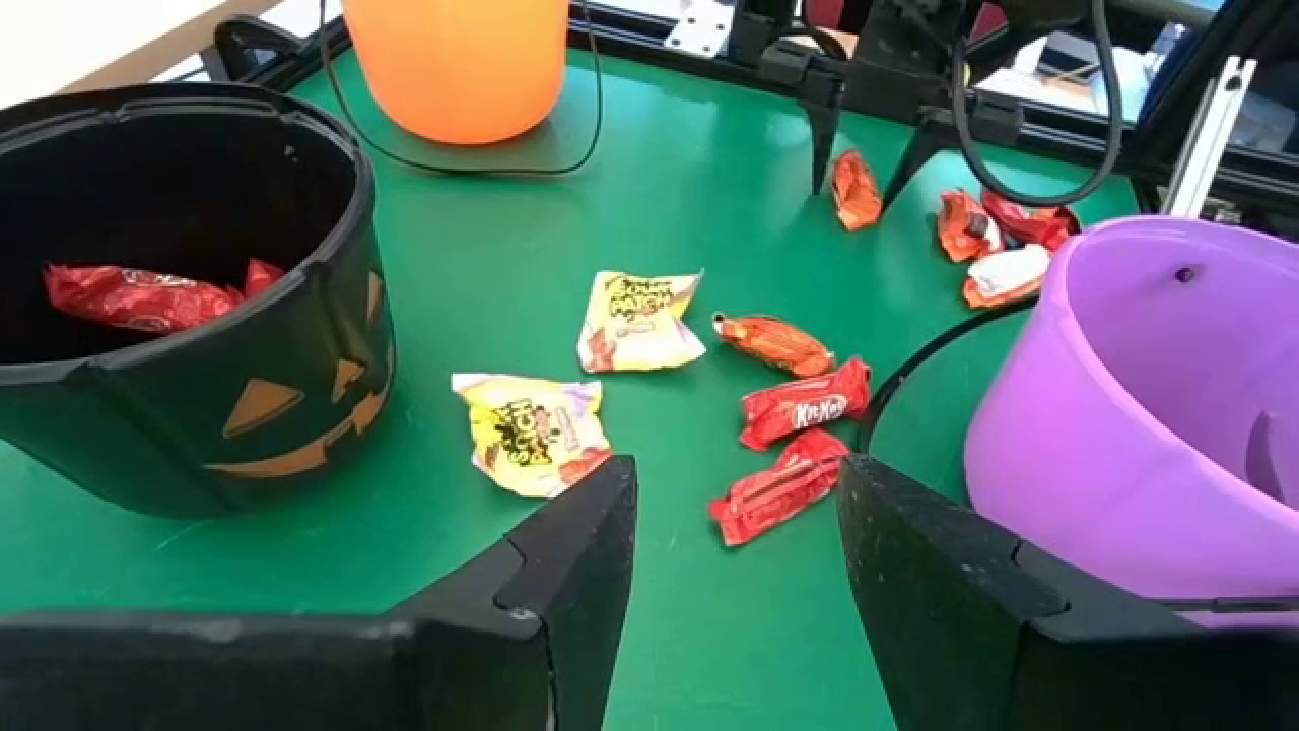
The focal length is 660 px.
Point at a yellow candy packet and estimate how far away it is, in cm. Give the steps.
Pixel: (534, 423)
Endpoints: (471, 435), (603, 435)
Apparent size = 603 - 471 = 132 px
Physical size: about 6.7 cm
Depth = focal length * physical size / apparent size = 660 * 6.7 / 132 = 33.5 cm
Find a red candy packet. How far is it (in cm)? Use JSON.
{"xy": [114, 295], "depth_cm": 31.0}
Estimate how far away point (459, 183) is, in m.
0.483
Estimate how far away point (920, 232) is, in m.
0.497
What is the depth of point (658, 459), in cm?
34.9
